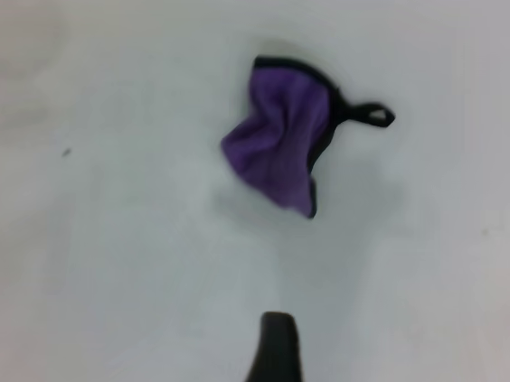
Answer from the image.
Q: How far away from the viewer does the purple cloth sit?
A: about 45.8 cm
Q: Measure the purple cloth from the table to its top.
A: about 2.1 cm
